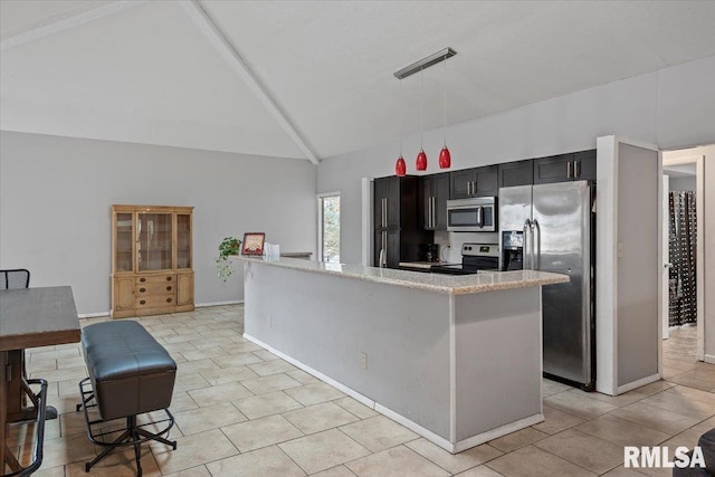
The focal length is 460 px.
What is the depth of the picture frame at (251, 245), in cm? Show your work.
Opposite edges: (241, 244), (264, 244)
Actual size ≈ 28.3 cm
Size in pixels = 264 - 241 = 23 px
Distance from the camera = focal length × actual size / size in pixels = 460 × 28.3 / 23 = 566.0 cm
